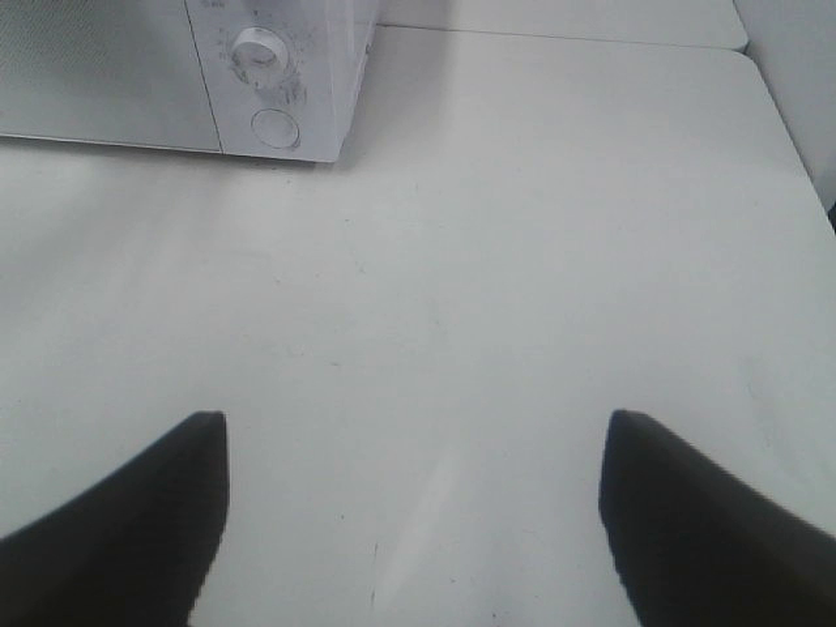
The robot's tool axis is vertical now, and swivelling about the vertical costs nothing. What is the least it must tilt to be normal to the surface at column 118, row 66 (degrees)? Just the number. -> 90
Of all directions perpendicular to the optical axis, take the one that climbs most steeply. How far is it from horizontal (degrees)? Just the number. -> 37
